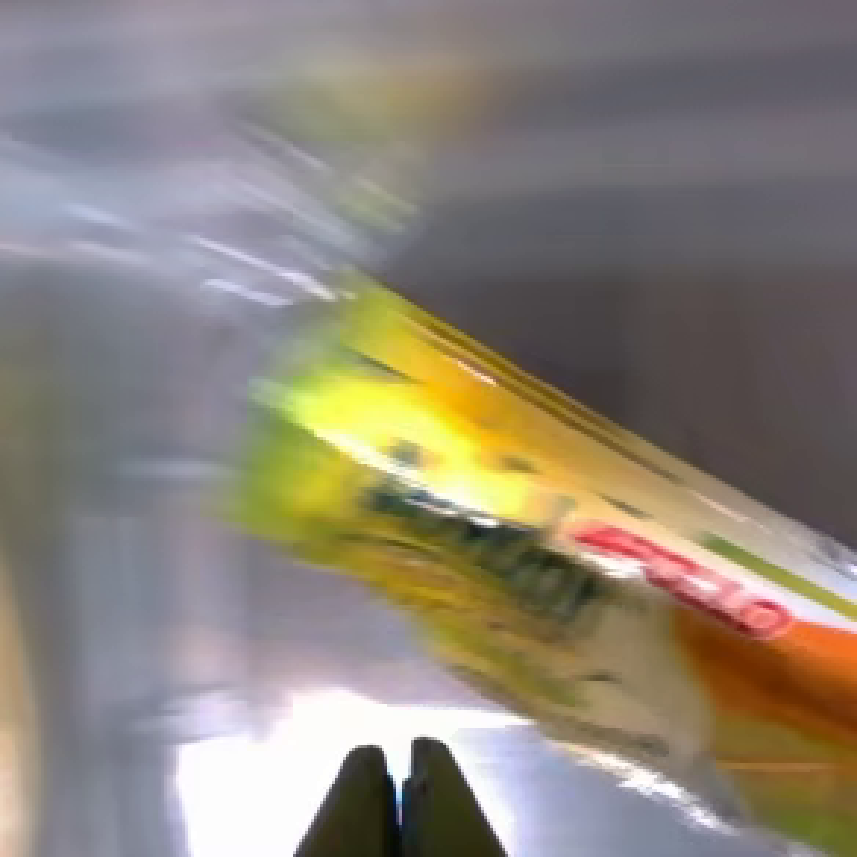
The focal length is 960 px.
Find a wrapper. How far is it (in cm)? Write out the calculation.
Pixel: (846, 714)
Edges: (639, 785), (771, 513)
Size in the image = sqrt((771 - 639)**2 + (785 - 513)**2) = 302 px
Real size ~ 5.0 cm
Distance from the camera = focal length * real size / size in the image = 960 * 5.0 / 302 = 15.9 cm
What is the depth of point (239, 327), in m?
0.164
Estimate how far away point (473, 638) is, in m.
0.161
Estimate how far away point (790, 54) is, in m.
0.145
